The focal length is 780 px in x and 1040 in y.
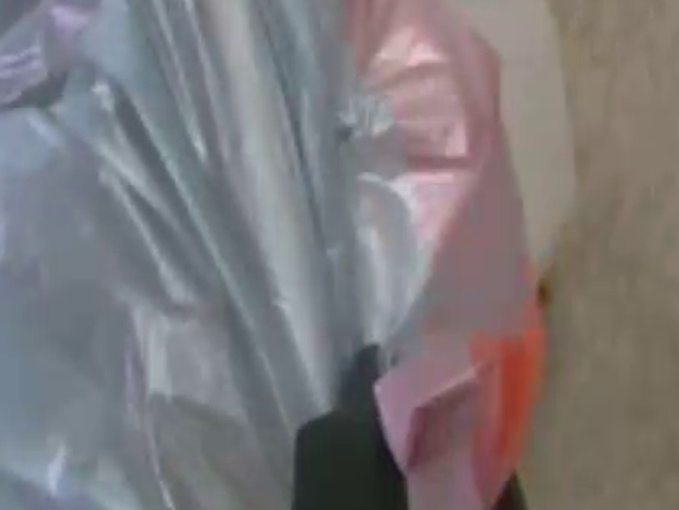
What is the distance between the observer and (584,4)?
0.66m

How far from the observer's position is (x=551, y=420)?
52.4 cm

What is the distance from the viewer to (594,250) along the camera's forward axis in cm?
56.2

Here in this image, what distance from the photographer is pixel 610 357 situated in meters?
0.52

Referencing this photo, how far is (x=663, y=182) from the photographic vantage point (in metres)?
0.56

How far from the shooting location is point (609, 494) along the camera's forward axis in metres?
0.48
